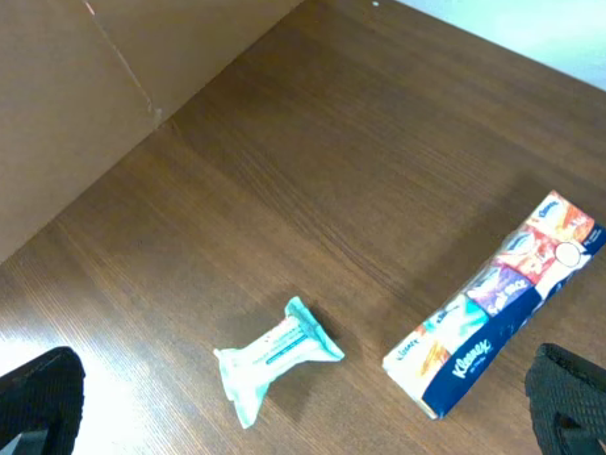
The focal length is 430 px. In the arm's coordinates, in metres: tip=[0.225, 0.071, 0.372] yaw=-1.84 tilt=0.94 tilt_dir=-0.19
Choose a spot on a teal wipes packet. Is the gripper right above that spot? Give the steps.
Teal wipes packet: at (279, 358)
Going straight down, the gripper lands at: (357, 424)
Error right in the picture ≈ -0.076 m
Error up in the picture ≈ 0.058 m
Picture right, in the arm's axes = (cos(yaw), sin(yaw)) = (cos(-1.84), sin(-1.84)) = (-0.266, -0.964)
Picture up, in the arm's axes = (-sin(yaw), cos(yaw)) = (0.964, -0.266)
Move = error right * picture right + error up * picture up = -0.076 * (-0.266, -0.964) + 0.058 * (0.964, -0.266) = (0.076, 0.058) m
Target = tip + move = (0.225, 0.071) + (0.076, 0.058) = (0.301, 0.129) m
Length of the move = sqrt(0.076^2 + 0.058^2) = 0.096 m
Lined up (within 0.02 m)? 0.096 >= 0.02, so no
